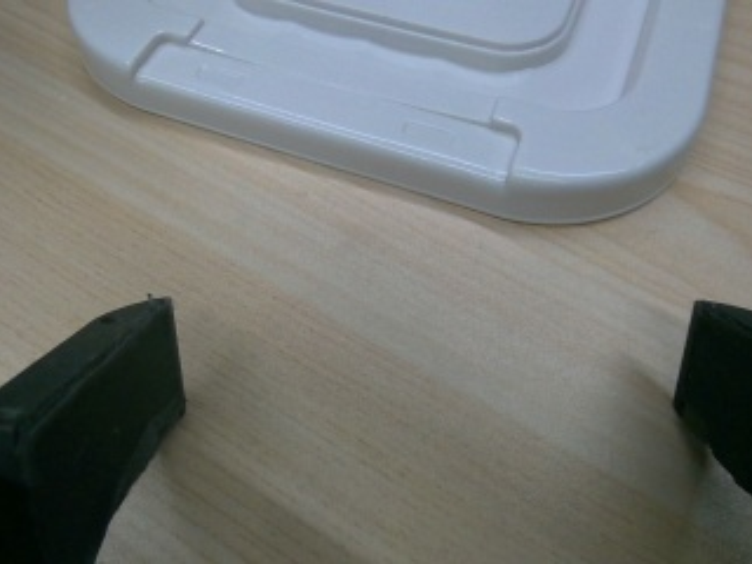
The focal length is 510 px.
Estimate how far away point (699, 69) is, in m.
0.120
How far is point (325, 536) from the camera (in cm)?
8.6
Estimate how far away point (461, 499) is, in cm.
8.9
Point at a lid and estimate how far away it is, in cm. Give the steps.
Pixel: (414, 95)
Edge pixels: (151, 111), (703, 111)
Size in pixels = 703 - 151 = 552 px
Real size ~ 13.1 cm
Depth = focal length * real size / size in pixels = 510 * 13.1 / 552 = 12.1 cm
